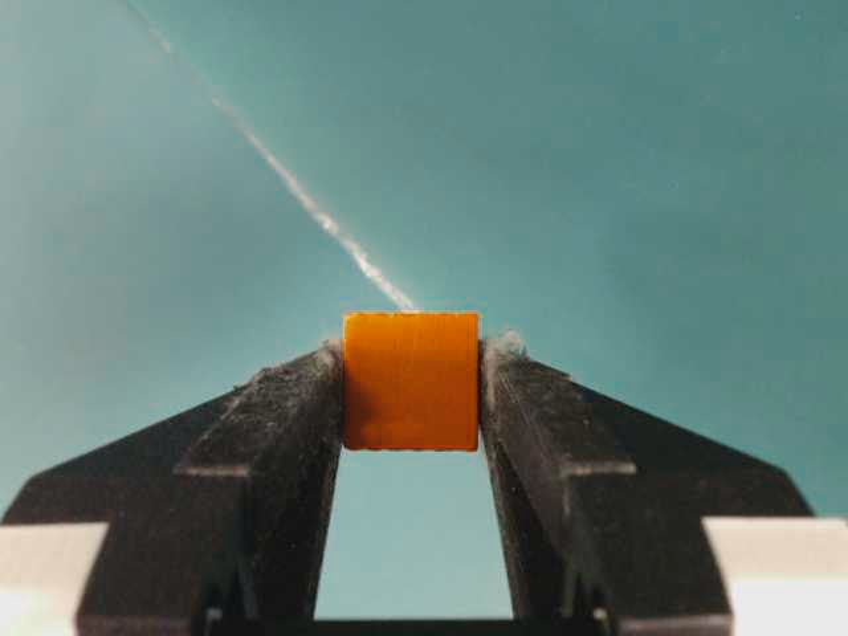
The physical width of the small orange cube block comes out to 0.022 meters.
